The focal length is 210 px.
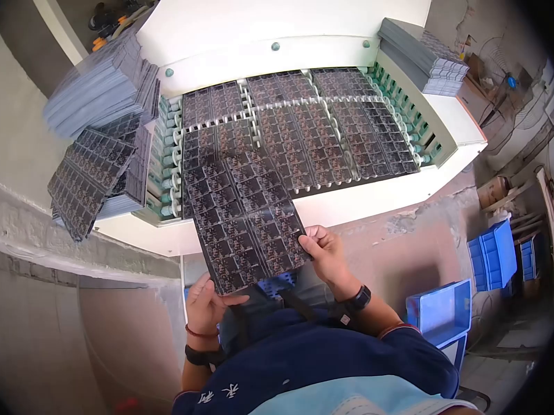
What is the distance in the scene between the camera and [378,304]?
0.349m

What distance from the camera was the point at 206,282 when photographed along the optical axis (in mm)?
327

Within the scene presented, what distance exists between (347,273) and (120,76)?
1.769 feet

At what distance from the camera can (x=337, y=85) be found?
52.6 centimetres

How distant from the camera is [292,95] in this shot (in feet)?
1.690

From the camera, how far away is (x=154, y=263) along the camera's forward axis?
959 millimetres

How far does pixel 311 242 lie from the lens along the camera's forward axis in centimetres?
35.3

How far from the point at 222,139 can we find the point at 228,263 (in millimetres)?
287

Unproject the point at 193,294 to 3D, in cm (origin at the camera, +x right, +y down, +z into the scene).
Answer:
(-13.9, 15.1, 32.1)

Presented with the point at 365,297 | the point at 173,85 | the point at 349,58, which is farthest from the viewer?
the point at 349,58

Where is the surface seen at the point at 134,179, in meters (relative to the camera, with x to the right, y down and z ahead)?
(-0.235, -0.045, 0.294)

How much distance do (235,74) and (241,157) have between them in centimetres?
31.9

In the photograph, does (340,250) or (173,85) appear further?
(173,85)

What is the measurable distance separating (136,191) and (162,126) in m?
0.297

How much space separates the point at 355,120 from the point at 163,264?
1.159 m

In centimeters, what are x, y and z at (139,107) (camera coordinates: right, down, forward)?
(-27.3, -20.3, 32.7)

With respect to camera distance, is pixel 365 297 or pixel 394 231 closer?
pixel 365 297

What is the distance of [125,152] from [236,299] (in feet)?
1.017

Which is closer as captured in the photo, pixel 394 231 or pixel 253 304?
pixel 253 304

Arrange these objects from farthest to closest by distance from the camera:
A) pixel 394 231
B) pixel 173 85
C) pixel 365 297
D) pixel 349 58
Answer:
pixel 394 231 → pixel 349 58 → pixel 173 85 → pixel 365 297

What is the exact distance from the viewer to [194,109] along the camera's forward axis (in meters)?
0.511

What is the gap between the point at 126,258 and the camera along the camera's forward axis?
721 millimetres

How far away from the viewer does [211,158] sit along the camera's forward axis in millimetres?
453
